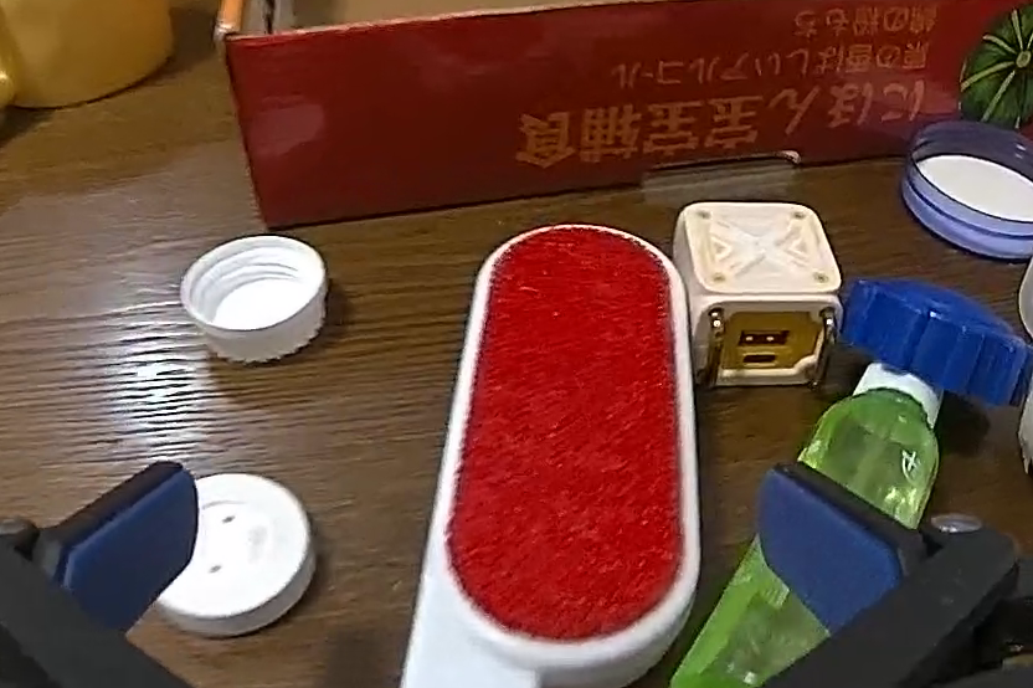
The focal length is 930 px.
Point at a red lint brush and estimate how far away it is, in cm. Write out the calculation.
Position in the image: (570, 447)
Endpoints: (445, 444), (698, 484)
Apparent size = sqrt((698 - 445)^2 + (484 - 444)^2) = 256 px
True size: about 5.4 cm
Depth = focal length * true size / apparent size = 930 * 5.4 / 256 = 19.6 cm
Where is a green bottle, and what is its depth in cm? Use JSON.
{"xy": [884, 445], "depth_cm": 18.4}
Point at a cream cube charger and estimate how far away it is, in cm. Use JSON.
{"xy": [759, 311], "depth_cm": 22.5}
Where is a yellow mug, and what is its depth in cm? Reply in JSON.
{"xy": [49, 19], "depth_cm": 36.3}
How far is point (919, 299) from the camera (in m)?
0.209
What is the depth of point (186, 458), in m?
0.228
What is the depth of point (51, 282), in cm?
29.0
